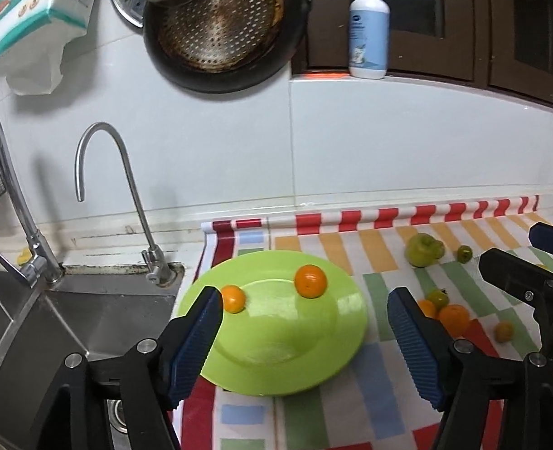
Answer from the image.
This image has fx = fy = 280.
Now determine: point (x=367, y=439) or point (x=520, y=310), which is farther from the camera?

Point (x=520, y=310).

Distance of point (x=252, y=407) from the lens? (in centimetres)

22.4 cm.

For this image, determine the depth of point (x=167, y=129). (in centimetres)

38.7 cm.

